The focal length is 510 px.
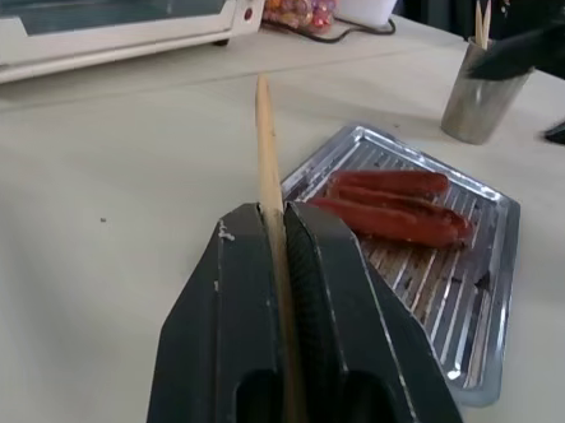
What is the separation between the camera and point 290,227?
0.292ft

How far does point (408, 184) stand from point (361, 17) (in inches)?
19.64

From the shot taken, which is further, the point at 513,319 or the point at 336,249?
the point at 513,319

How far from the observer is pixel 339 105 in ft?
1.54

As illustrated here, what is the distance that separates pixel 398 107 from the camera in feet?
1.65

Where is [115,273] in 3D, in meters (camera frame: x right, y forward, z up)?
(-0.077, 0.225, -0.029)

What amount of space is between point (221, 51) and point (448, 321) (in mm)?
366

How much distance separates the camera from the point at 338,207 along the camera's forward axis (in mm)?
295

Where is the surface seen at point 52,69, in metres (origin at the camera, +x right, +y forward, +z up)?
(-0.162, 0.336, 0.100)

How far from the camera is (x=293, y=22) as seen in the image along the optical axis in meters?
0.65

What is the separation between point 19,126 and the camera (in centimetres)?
30.4

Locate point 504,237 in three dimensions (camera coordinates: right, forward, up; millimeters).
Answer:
(140, 333, -16)

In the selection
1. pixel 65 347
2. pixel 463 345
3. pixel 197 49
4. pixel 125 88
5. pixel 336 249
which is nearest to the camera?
pixel 336 249

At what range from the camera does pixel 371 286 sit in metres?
0.07

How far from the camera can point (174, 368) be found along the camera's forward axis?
0.06m

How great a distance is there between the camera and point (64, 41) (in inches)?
13.18

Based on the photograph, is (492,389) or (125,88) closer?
(492,389)

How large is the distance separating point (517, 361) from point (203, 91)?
0.30 metres

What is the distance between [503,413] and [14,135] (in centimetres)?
29.6

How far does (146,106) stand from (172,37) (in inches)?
4.02

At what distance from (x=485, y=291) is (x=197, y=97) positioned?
25.4 cm

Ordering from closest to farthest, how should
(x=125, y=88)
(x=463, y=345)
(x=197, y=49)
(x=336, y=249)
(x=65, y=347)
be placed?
(x=336, y=249), (x=65, y=347), (x=463, y=345), (x=125, y=88), (x=197, y=49)

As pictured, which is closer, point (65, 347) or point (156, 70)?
point (65, 347)
